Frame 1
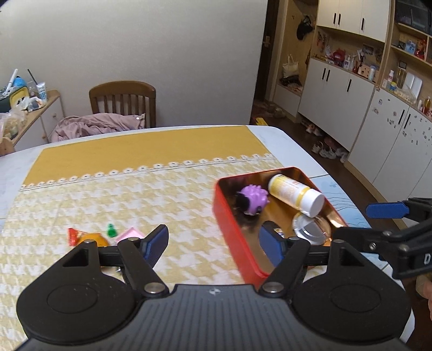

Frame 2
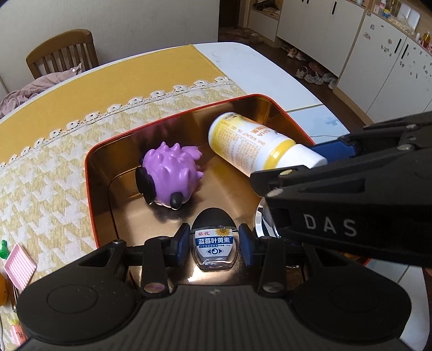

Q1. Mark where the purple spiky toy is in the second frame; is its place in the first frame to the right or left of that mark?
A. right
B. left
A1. A.

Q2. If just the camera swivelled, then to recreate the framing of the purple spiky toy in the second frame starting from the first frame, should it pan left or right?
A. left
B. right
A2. B.

